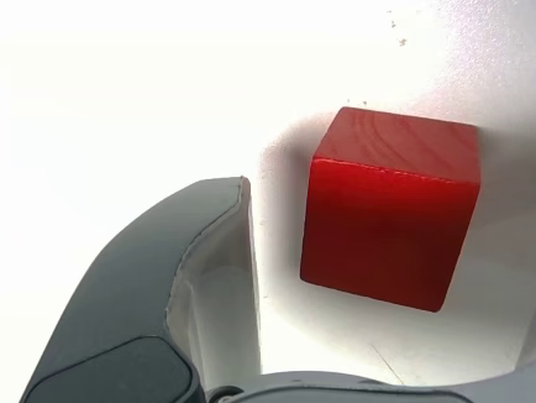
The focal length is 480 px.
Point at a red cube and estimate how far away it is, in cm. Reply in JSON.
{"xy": [394, 179], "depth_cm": 11.7}
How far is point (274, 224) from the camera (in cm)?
18.3
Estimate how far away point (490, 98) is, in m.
0.135
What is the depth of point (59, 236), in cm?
22.9
